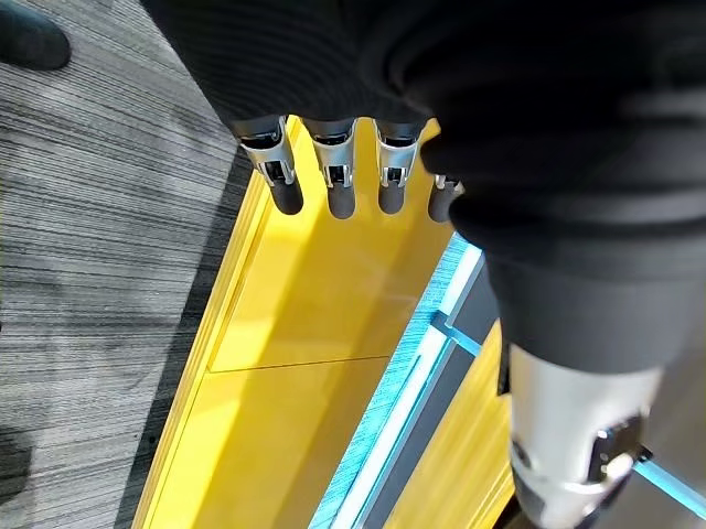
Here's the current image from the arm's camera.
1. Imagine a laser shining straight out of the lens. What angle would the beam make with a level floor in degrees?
~43°.
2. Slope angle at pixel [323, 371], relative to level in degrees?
~1°.
